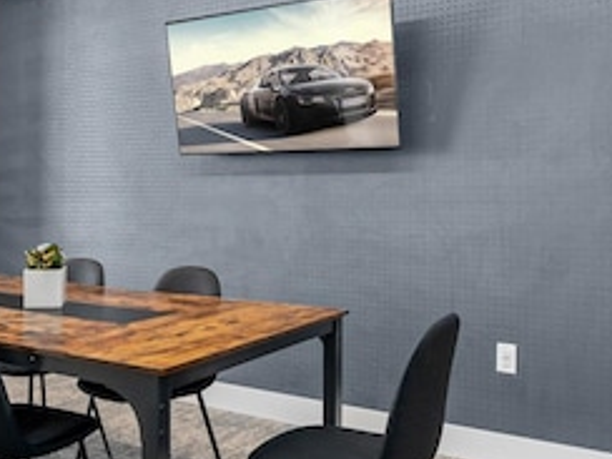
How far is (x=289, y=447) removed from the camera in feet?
7.35

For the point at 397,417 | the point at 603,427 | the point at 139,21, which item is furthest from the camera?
the point at 139,21

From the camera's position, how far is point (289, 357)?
13.7ft

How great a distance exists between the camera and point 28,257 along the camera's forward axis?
280 centimetres

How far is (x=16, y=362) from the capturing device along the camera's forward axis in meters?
2.16

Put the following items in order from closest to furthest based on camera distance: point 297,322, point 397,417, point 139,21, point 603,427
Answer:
point 397,417
point 297,322
point 603,427
point 139,21

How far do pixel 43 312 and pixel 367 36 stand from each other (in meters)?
1.93

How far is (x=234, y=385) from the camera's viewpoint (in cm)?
432

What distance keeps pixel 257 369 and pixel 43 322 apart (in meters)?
1.95

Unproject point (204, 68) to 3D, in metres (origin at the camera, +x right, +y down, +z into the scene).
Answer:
(-0.56, -0.87, 4.09)

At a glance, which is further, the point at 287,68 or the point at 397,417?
the point at 287,68

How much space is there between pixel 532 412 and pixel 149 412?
7.09 feet

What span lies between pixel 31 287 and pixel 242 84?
1723 mm

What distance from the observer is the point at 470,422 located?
144 inches

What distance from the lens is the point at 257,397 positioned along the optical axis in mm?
4242

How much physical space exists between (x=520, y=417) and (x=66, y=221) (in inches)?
118

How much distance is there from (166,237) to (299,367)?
1.12m

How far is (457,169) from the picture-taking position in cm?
364

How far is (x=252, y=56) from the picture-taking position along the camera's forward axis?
3.92 metres

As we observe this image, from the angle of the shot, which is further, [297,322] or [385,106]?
[385,106]

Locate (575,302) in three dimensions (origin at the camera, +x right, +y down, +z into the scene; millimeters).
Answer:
(1111, 299, 3417)

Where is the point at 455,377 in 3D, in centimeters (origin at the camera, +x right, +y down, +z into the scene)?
(66, 67, 366)

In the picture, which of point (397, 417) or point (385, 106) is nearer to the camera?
point (397, 417)
